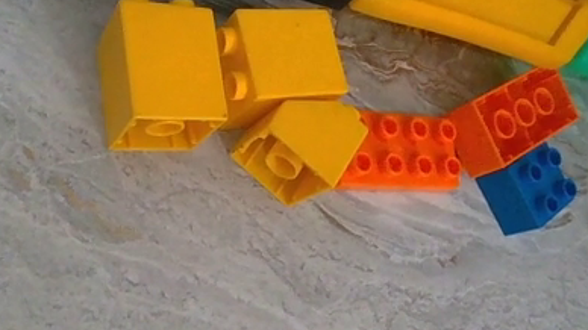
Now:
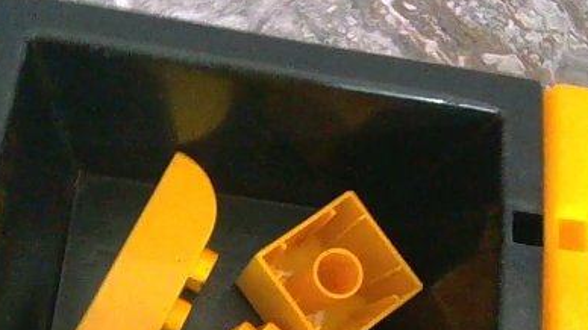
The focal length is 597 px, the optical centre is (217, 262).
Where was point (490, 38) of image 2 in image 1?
out of view
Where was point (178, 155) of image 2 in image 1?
out of view
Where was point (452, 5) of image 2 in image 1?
out of view
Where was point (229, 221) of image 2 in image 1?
out of view
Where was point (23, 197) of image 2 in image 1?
out of view
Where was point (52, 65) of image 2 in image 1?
out of view
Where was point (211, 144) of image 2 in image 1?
out of view
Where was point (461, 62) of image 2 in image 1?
out of view
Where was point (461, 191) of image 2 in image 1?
out of view
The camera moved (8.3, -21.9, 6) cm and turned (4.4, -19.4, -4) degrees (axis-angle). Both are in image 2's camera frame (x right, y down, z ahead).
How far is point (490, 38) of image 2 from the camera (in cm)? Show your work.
In image 1: out of view, so can't triangulate
Depth ≈ 22.2 cm
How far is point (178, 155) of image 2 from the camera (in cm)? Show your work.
In image 1: out of view, so can't triangulate
Depth ≈ 16.4 cm
